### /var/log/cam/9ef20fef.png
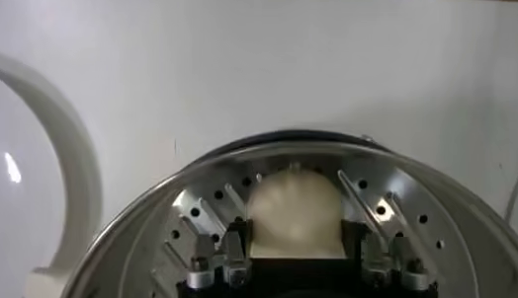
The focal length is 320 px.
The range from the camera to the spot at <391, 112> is 37.0 cm.
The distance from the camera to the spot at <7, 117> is 38.3 cm.
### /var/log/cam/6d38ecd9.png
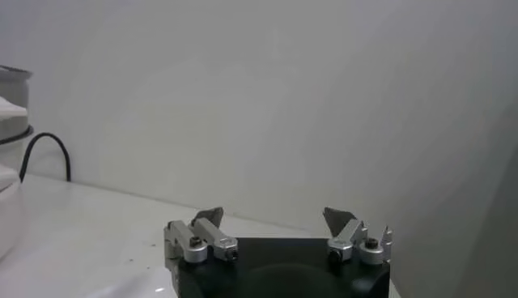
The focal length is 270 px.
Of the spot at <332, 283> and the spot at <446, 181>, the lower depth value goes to the spot at <332, 283>.
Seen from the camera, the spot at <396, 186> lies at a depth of 48.5 cm.
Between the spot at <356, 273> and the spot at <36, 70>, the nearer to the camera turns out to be the spot at <356, 273>.
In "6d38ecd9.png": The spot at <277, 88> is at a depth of 47.9 cm.
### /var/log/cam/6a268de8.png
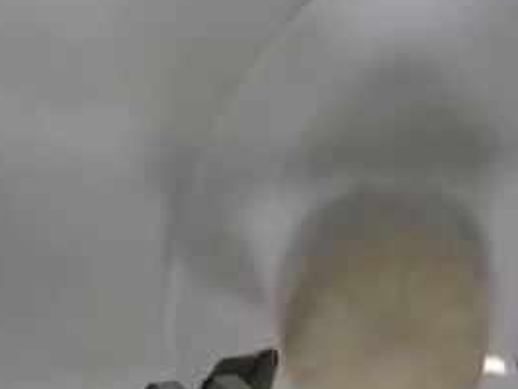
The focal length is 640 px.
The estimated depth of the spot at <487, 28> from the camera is 24.6 cm.
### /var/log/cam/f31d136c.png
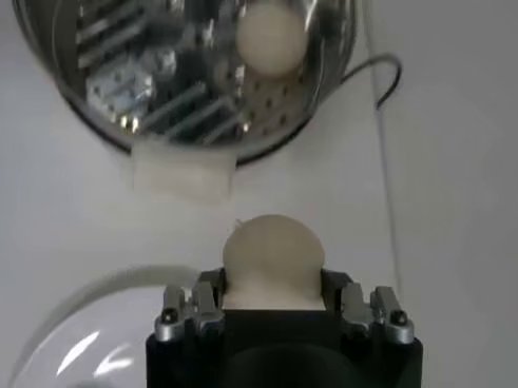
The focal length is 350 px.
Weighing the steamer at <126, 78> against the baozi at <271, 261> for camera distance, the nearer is the baozi.
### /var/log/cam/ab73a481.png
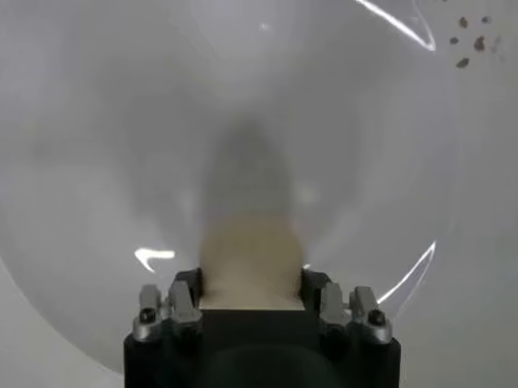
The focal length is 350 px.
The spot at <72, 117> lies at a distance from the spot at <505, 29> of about 31.9 cm.
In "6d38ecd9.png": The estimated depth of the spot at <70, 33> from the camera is 51.4 cm.
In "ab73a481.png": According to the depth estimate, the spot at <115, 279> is 23.3 cm from the camera.
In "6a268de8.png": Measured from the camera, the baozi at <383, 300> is 25.0 cm away.
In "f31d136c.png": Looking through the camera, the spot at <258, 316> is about 16.0 cm away.
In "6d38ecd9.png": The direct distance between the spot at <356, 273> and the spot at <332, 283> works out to 1.7 cm.
